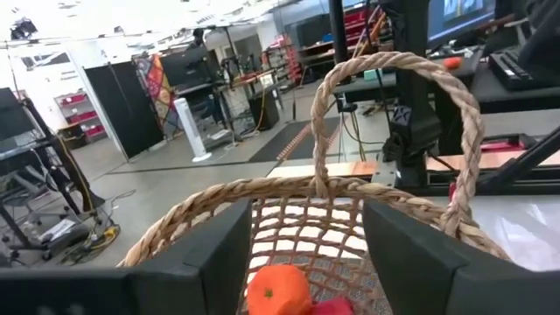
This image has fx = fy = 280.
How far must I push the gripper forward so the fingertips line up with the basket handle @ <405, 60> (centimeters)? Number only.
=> 11.3
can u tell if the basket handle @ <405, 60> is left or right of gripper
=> right
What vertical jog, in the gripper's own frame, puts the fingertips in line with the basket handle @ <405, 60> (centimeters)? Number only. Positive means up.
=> 5.3
